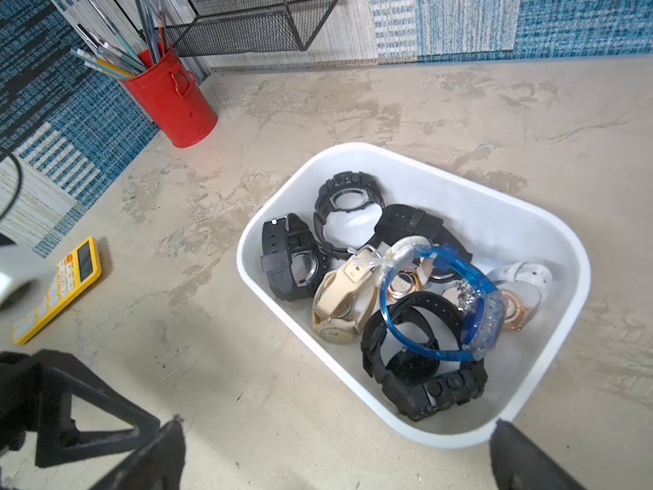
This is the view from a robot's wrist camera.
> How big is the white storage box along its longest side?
0.256 m.
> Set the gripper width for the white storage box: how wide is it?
0.168 m.
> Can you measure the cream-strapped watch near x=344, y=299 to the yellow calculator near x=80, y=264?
0.412 m.
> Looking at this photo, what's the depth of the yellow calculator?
0.435 m.
